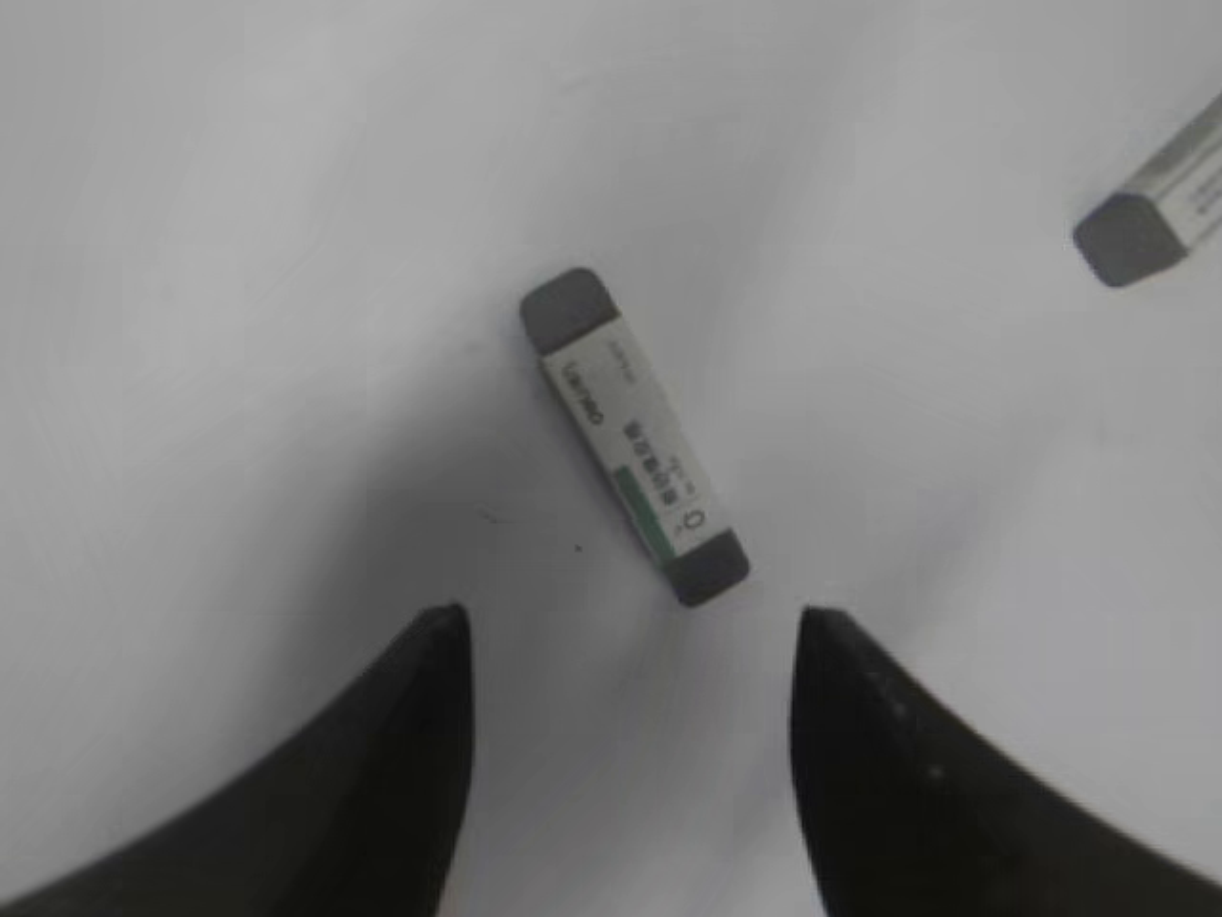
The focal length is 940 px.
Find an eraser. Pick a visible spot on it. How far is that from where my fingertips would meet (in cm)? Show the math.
Where the fingertips would meet: at (633, 703), depth ~ 12.0 cm
Eraser: at (596, 367), depth ~ 16.3 cm
Ahead = object depth - fingertip depth = 16.3 - 12.0 = 4.3 cm
Right of the fingertips ~ -0.5 cm
Down from the fingertips ~ -4.5 cm
Straight-line distance = sqrt(ahead**2 + right**2 + down**2) = sqrt(4.3**2 + (-0.5)**2 + (-4.5)**2) = 6.2 cm
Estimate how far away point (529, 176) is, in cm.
16.2
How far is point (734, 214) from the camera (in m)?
0.169
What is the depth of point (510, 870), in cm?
19.3
